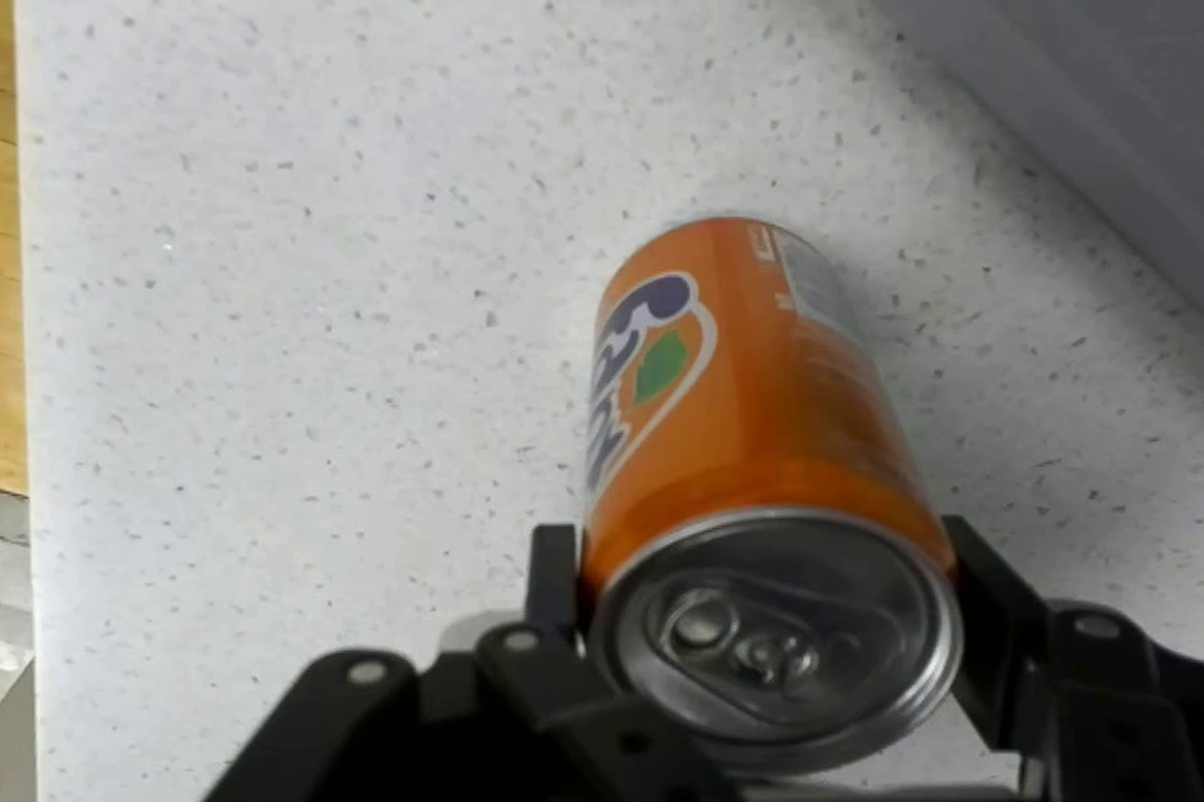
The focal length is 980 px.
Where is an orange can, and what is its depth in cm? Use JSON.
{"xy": [765, 570], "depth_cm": 14.2}
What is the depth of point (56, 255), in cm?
23.0
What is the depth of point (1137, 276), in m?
0.211
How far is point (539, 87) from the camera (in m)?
0.198
